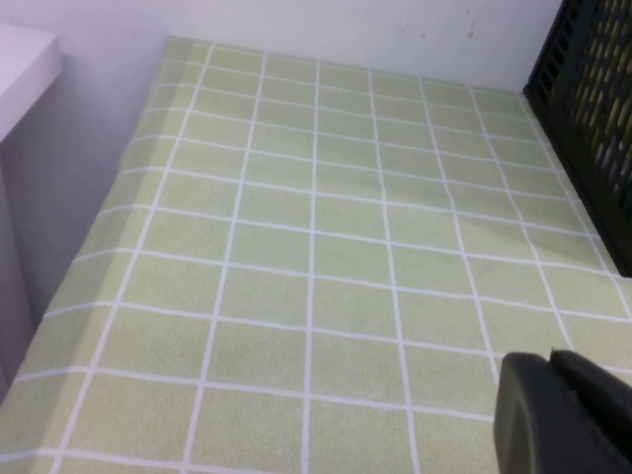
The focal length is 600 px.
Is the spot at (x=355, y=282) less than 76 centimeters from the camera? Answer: yes
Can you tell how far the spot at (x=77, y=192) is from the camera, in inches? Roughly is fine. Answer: about 26 inches
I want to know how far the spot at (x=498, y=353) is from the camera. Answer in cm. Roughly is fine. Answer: about 32 centimeters
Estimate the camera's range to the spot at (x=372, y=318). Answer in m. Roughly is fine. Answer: about 0.32 meters
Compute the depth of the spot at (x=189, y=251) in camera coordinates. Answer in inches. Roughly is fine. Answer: about 13 inches
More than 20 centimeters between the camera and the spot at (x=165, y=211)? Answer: yes
